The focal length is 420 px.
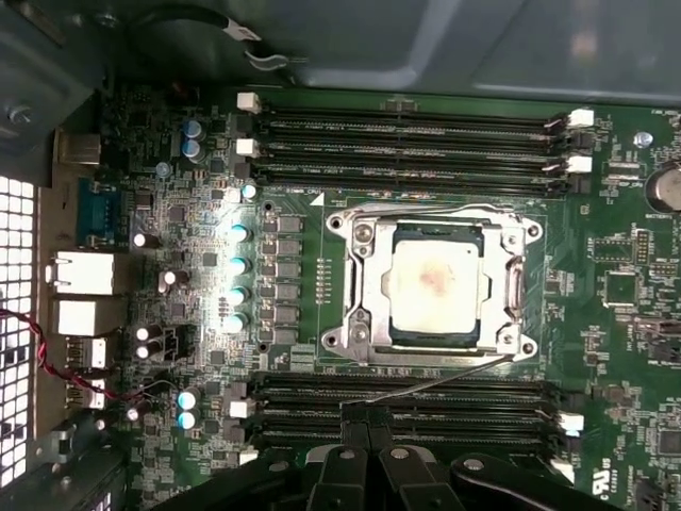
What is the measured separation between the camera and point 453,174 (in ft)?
0.652

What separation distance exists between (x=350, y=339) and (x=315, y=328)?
1.7 centimetres

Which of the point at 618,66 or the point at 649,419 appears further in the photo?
the point at 649,419

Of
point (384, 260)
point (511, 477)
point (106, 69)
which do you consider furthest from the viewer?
point (384, 260)

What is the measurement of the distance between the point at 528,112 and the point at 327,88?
96 millimetres

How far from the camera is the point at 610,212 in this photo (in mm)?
201

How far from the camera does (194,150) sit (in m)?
0.189

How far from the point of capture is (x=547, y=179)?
0.197 meters

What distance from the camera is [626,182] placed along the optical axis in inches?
7.93

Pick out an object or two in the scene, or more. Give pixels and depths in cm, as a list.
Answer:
- thin locking lever (451, 376): 19.9 cm
- cpu cover (362, 280): 19.4 cm

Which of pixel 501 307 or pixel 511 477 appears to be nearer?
pixel 511 477

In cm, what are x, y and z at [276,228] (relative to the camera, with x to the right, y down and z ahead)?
(-3.0, -1.5, 19.7)

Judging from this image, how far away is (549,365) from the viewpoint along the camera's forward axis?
0.202m

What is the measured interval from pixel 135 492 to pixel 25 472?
0.054 meters

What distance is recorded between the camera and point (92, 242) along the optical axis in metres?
0.190

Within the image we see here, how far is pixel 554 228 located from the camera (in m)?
0.201

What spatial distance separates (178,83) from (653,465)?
28.6 centimetres

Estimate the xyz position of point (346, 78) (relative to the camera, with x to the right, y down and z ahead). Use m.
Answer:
(0.003, -0.085, 0.195)
